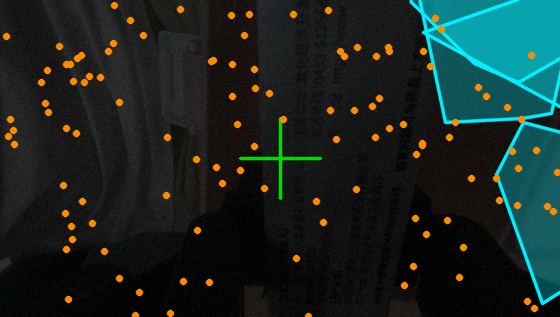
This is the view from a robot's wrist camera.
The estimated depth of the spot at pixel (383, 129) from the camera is 0.06 meters.
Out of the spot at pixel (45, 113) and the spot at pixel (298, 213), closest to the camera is the spot at pixel (298, 213).
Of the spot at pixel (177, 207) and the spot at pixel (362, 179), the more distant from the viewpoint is the spot at pixel (177, 207).
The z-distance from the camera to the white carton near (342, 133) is 0.06 meters.
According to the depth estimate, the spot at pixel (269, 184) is 0.07 meters from the camera.
